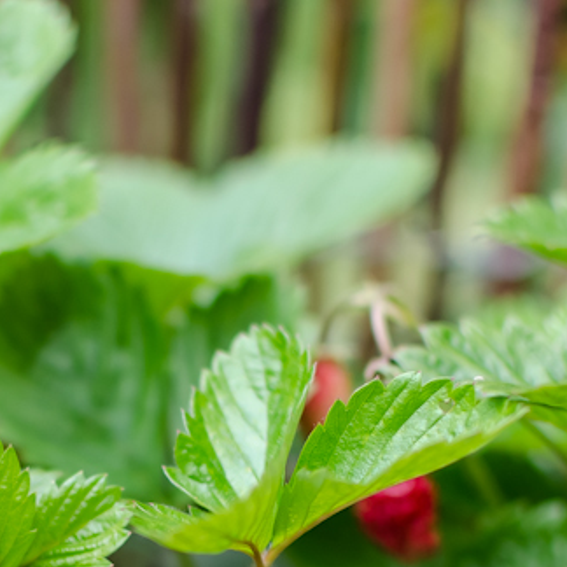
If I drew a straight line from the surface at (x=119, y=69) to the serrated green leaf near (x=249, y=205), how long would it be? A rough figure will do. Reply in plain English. Close to 40 millimetres.
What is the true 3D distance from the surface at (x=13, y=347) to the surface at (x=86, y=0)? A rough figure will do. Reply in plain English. That's roughly 101 millimetres.
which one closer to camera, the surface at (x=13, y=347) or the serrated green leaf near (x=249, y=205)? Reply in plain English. The surface at (x=13, y=347) sits closer.
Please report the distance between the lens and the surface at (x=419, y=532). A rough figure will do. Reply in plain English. Roughly 193 millimetres from the viewpoint.
